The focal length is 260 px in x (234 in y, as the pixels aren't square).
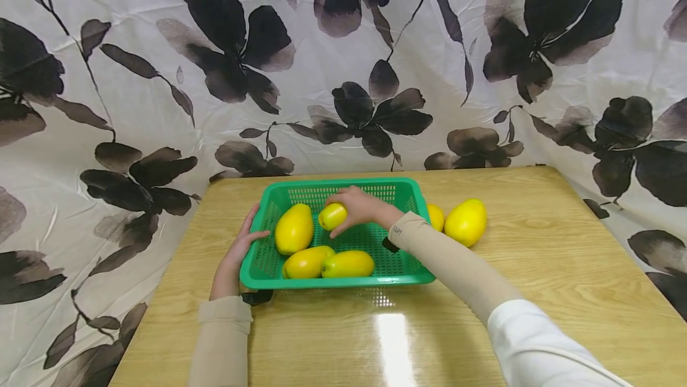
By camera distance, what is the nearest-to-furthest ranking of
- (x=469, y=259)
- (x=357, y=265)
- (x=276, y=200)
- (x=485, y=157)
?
(x=469, y=259), (x=357, y=265), (x=276, y=200), (x=485, y=157)

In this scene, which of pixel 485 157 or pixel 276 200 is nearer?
pixel 276 200

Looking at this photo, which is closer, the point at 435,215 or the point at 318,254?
the point at 318,254

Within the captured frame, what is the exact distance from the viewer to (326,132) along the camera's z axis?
65.8cm

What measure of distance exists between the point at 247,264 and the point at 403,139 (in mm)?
484

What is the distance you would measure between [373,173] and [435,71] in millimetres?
348

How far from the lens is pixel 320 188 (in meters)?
0.626

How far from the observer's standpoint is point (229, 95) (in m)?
0.588

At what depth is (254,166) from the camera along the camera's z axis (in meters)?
0.751

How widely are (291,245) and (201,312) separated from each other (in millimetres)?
184

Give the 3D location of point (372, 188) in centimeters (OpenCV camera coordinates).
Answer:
(4.8, -1.0, 64.6)

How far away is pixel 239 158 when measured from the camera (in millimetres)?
733

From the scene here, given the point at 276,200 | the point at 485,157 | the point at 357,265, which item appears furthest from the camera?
the point at 485,157

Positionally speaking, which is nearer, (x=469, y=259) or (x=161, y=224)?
(x=469, y=259)

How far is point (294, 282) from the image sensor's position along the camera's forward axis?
0.456 meters

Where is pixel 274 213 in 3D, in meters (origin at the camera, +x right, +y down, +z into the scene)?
(-0.174, 0.052, 0.581)

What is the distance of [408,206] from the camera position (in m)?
0.578

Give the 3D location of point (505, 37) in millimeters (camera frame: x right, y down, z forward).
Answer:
(293, -329, 502)

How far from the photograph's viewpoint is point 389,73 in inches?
21.22

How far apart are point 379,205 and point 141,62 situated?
509mm

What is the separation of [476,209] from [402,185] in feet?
0.554

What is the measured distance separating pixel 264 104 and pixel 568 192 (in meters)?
0.796

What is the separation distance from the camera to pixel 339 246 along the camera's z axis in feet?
1.923
